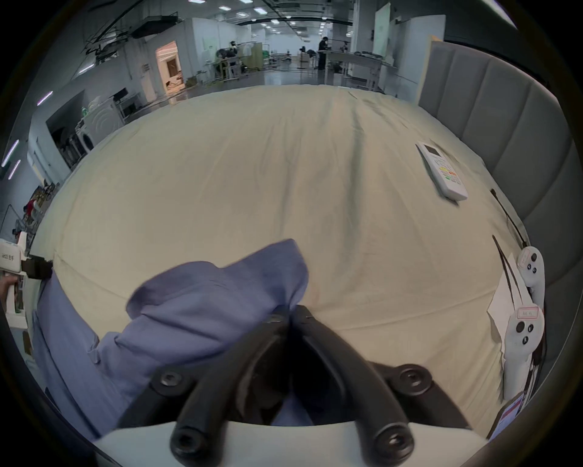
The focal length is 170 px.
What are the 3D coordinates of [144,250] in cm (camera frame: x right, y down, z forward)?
(-14.4, 1.7, 12.7)

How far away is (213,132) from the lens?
0.247 metres

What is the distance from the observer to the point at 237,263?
12.1cm

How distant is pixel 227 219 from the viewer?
14.5 centimetres

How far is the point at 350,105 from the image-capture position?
328 mm

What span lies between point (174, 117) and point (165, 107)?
391mm

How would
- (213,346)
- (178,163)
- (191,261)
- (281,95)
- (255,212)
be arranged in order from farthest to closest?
(281,95) → (178,163) → (255,212) → (191,261) → (213,346)

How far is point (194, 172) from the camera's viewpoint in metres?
0.184

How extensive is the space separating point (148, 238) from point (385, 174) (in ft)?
0.883

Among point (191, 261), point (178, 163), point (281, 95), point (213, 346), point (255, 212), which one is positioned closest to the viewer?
point (213, 346)

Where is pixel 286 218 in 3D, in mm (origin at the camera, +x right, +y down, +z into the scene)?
(-4, -13, 145)

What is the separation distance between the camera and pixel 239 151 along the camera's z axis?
0.667ft

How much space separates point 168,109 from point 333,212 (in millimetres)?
783

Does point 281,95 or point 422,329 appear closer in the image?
point 422,329

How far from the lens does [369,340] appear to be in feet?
0.304

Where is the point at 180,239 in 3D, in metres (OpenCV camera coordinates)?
(-0.100, 0.005, 0.134)

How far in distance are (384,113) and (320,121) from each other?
209mm

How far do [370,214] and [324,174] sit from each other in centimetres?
6.5

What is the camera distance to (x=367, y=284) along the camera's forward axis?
0.373ft

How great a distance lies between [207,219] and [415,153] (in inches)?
12.27

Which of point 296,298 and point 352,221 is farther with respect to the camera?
point 352,221

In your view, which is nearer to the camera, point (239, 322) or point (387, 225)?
point (239, 322)

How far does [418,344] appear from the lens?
0.086m
